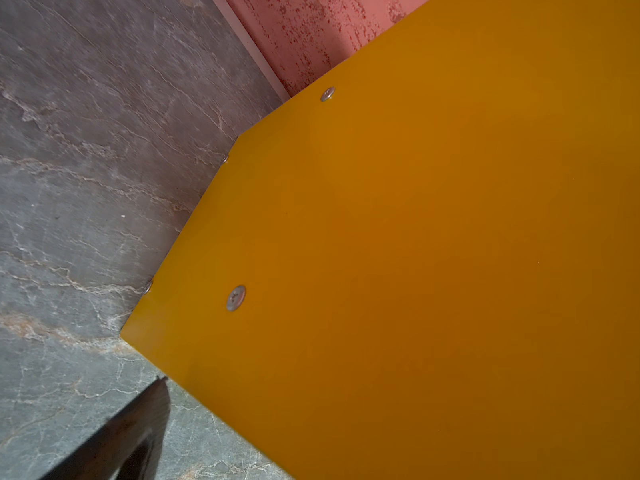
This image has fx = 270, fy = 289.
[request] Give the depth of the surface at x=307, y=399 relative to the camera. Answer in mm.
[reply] about 67mm
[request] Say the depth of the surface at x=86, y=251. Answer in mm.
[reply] about 179mm
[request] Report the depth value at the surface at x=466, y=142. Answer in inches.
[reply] about 3.2in
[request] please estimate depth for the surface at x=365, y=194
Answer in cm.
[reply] about 9.4cm
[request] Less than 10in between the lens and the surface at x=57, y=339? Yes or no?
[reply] yes
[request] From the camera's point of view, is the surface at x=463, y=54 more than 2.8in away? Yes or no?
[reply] yes
